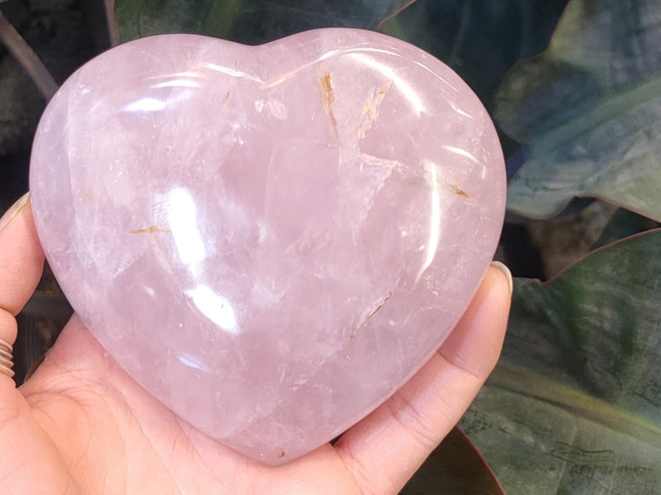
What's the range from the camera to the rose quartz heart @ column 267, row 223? Roughly 22.7 centimetres
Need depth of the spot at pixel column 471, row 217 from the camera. Roughly 23.0 centimetres
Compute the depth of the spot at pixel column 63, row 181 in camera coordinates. Roughly 22.8 centimetres
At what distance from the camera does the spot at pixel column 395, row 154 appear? Roughly 22.7 centimetres
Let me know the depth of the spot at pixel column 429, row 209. Roughly 22.8 centimetres
